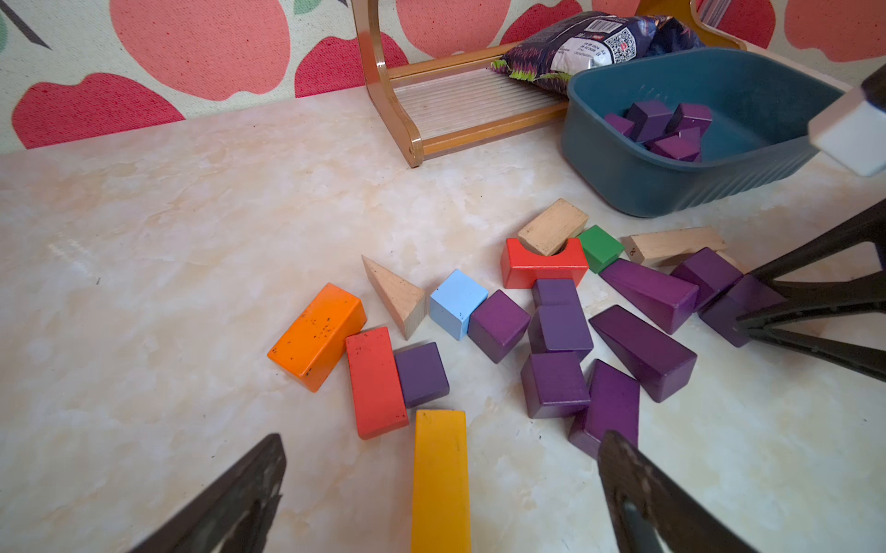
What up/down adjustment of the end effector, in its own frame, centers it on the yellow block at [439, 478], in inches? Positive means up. -3.1
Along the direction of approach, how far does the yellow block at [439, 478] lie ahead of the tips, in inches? 1.5
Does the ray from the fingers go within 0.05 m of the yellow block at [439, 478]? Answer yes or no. no
